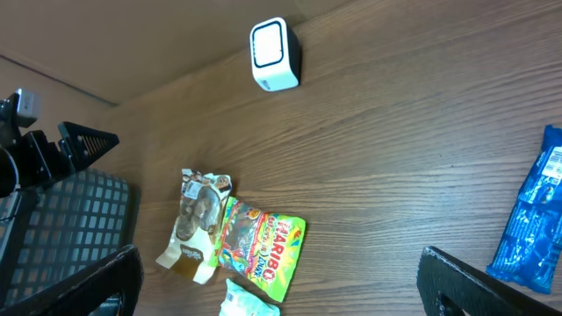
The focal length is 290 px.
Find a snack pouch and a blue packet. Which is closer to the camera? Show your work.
Snack pouch: pixel (188, 255), depth ≈ 61.9 cm
Blue packet: pixel (528, 253), depth ≈ 31.6 cm
Depths: 31.6 < 61.9
Closer to the camera: blue packet
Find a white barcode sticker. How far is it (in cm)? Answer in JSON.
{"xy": [553, 167], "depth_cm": 32.3}
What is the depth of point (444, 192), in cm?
40.5
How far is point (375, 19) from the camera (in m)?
0.548
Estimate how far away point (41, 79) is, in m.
0.964
